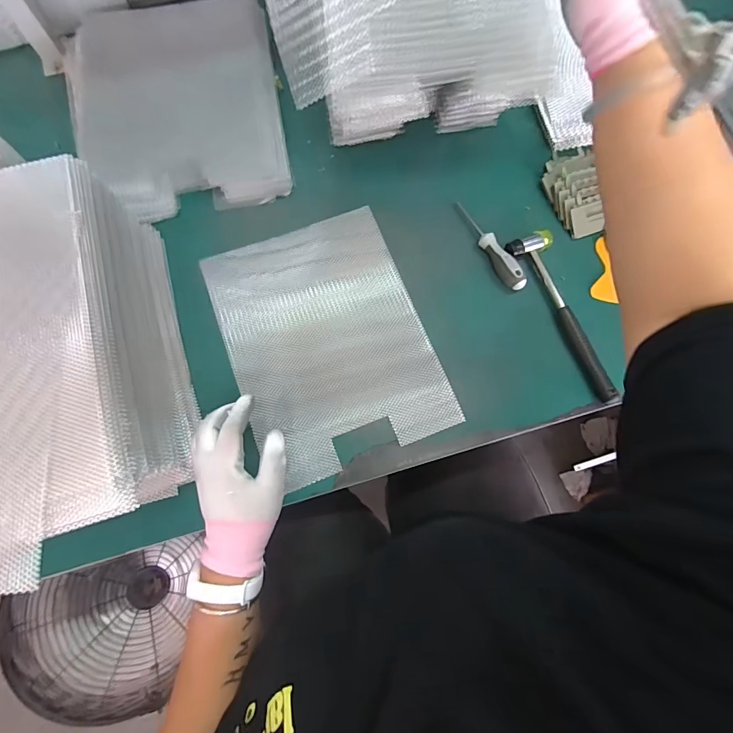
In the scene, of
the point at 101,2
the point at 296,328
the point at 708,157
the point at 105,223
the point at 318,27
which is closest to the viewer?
the point at 708,157

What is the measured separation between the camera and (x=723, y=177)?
0.938 ft

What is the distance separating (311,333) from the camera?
0.532 meters

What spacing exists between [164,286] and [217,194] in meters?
0.152

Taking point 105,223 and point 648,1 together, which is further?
point 105,223

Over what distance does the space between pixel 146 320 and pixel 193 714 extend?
381mm

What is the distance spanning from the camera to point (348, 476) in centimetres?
48.5

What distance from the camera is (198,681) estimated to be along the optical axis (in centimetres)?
34.8

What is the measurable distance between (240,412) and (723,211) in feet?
1.366

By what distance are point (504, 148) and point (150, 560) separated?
1.029 metres

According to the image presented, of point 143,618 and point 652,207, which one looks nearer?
point 652,207

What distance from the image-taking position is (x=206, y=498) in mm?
379

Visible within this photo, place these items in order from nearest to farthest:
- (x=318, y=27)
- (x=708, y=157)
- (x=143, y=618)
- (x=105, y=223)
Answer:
(x=708, y=157) → (x=318, y=27) → (x=105, y=223) → (x=143, y=618)

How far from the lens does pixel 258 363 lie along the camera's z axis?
1.649 feet

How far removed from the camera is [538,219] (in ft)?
1.910

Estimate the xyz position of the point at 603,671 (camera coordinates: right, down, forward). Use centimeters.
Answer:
(11.4, 14.7, 19.3)

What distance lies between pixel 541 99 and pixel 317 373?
1.678 feet

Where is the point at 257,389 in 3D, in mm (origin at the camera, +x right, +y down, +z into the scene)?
(-134, 28, 491)

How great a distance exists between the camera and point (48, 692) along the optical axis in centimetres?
71.5

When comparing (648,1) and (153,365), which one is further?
(153,365)

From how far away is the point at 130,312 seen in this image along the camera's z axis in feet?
1.383

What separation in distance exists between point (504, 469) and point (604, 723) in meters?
0.465

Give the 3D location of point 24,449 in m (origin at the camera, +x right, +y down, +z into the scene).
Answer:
(-0.403, 0.098, 0.467)
